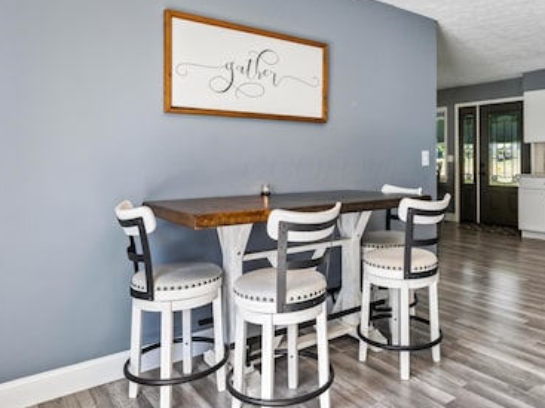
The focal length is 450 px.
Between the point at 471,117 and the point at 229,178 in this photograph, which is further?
the point at 471,117

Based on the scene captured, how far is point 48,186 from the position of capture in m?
2.39

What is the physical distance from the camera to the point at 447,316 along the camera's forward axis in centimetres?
325

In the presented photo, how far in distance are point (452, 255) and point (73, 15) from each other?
4.42 metres

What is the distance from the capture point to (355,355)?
275cm

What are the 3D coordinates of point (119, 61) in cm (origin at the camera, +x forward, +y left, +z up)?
(251, 81, 78)

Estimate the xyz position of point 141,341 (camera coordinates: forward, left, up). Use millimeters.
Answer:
(2582, 670, -720)

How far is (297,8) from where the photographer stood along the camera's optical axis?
3060 millimetres

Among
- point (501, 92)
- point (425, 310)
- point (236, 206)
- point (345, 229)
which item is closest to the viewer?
point (236, 206)

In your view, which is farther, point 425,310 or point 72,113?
point 425,310

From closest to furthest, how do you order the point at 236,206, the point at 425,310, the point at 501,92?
the point at 236,206 < the point at 425,310 < the point at 501,92

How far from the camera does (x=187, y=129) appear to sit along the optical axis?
273 cm

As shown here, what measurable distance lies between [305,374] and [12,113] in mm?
1964

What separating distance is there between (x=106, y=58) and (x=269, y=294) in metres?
1.52

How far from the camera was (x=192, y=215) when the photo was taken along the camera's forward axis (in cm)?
196

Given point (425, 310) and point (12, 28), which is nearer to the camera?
point (12, 28)

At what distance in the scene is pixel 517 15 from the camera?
11.8 feet

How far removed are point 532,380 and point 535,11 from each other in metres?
2.99

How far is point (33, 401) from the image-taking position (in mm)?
2424

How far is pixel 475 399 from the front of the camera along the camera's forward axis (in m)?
2.16

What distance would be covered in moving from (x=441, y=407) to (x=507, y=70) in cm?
530

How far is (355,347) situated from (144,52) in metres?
2.15

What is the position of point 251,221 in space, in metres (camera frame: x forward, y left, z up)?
(2.06, 0.08, -0.07)
